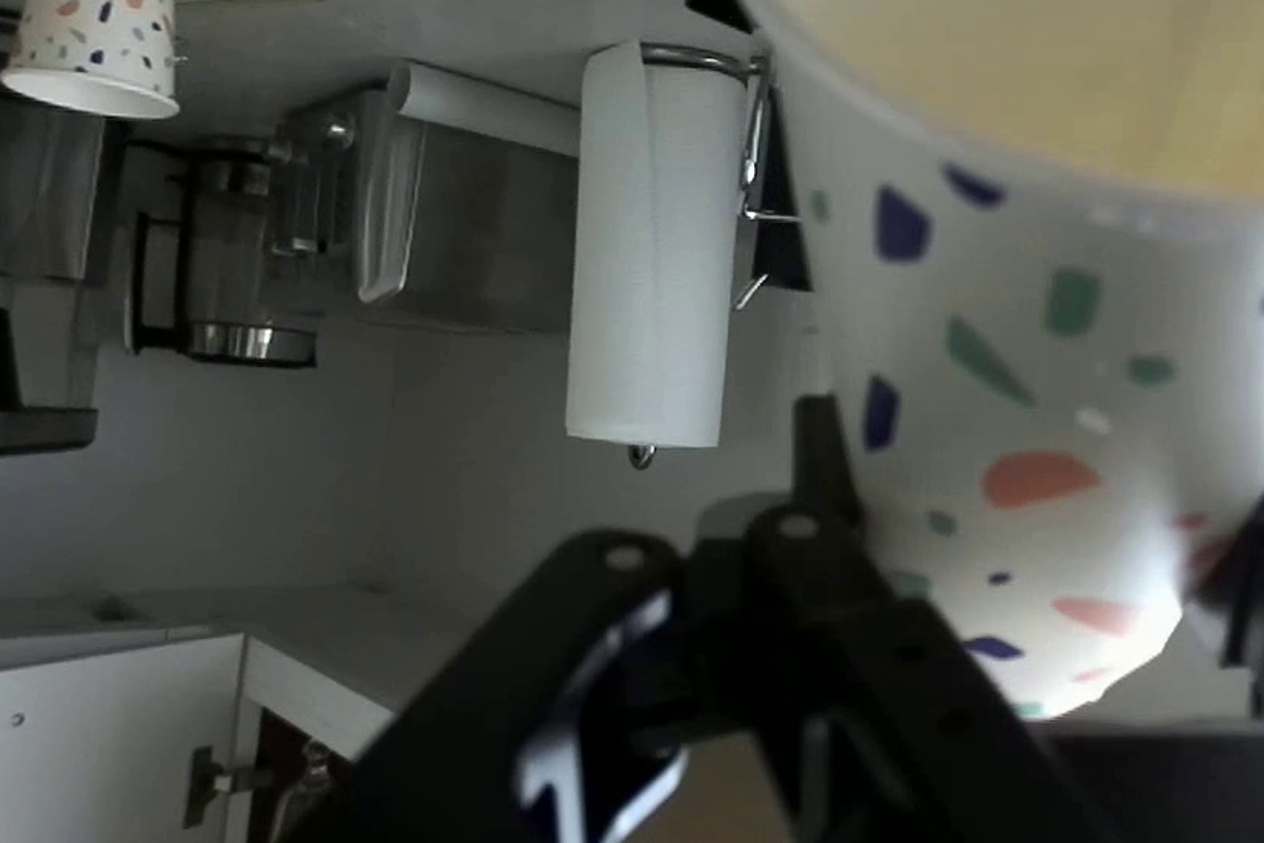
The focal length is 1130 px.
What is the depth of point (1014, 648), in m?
0.14
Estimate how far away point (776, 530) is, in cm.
12.3
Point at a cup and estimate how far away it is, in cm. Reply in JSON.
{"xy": [92, 62], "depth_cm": 61.5}
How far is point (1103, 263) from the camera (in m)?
0.09
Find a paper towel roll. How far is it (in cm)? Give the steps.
Position in the image: (659, 112)
Endpoints: (639, 442), (665, 68)
Span in pixels = √((665 - 639)² + (442 - 68)²) = 375 px
Physical span ≈ 27.3 cm
Depth = focal length × physical span / span in pixels = 1130 × 27.3 / 375 = 82.3 cm
